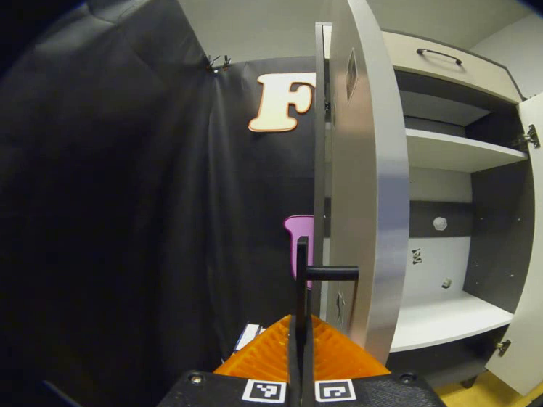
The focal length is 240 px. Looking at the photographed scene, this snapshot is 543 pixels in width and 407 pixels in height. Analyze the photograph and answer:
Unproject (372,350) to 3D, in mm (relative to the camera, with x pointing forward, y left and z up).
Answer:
(90, -50, -88)

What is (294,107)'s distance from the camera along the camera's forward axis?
0.775m

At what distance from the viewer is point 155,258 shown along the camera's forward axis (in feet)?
1.814

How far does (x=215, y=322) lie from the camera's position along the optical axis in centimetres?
79.3

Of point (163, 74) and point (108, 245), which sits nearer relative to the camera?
point (108, 245)

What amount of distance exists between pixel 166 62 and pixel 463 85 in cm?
71.2

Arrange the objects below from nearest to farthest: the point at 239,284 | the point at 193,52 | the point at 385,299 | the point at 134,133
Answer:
1. the point at 385,299
2. the point at 134,133
3. the point at 193,52
4. the point at 239,284

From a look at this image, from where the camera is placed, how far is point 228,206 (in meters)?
0.823

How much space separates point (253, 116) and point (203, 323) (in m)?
0.885

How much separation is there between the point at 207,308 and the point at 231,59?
121.4 cm

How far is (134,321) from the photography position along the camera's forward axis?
41.8 centimetres

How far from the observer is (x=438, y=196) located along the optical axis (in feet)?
1.830

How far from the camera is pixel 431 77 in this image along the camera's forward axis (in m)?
0.318

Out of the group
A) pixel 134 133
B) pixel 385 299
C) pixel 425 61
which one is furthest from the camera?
pixel 134 133

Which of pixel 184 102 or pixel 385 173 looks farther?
pixel 184 102

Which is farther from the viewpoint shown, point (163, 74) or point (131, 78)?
point (163, 74)

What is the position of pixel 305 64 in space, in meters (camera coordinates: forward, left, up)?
(0.793, -0.119, 0.652)

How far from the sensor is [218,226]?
824mm

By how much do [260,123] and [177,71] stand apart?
37.3 cm

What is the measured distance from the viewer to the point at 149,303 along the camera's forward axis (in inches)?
19.47

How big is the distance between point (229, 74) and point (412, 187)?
89.3 centimetres

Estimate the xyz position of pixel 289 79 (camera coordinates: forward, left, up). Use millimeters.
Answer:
(785, -52, 549)

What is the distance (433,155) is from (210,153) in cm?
72.9
